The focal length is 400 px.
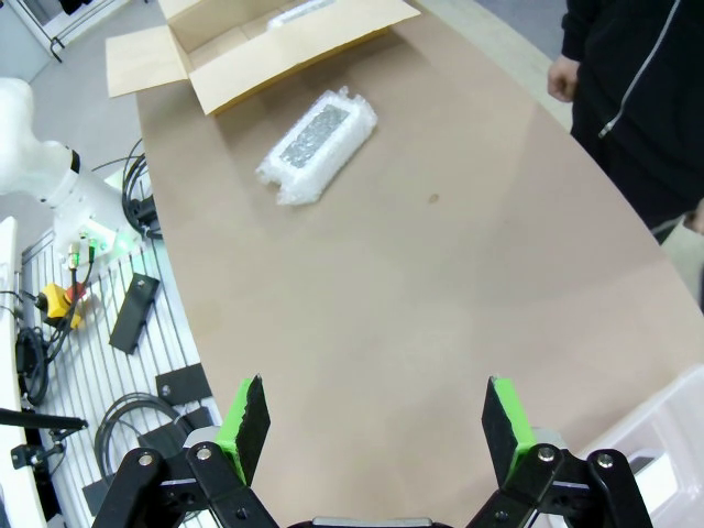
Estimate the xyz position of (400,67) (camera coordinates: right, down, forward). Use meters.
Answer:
(0.068, -0.327, 0.579)

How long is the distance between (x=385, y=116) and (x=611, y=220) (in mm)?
345

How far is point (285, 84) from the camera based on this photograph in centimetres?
60.5

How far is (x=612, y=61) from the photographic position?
0.42 meters

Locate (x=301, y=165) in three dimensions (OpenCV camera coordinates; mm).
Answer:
(-69, -132, 478)

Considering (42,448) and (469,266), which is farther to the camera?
(42,448)

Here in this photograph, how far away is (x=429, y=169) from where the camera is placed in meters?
0.51

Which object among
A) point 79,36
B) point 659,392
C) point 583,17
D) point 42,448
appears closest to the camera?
point 659,392

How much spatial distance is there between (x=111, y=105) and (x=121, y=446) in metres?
2.10

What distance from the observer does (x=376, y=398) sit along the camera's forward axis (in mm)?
422

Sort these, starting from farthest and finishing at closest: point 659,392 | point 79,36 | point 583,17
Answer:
point 79,36 → point 583,17 → point 659,392

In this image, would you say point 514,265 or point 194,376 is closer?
point 514,265

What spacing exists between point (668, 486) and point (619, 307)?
0.22m

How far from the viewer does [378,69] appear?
58.4 centimetres

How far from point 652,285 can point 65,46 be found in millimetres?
4020

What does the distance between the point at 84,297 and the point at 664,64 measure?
3.448 feet

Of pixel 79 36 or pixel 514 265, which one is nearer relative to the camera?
pixel 514 265

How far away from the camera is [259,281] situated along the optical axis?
48.9cm

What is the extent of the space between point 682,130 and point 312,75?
0.56 m

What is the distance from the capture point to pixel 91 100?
1.95m

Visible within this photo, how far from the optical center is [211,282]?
498mm

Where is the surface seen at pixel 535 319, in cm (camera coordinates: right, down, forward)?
(20.2, 5.3, 42.4)

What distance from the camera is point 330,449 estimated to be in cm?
40.9
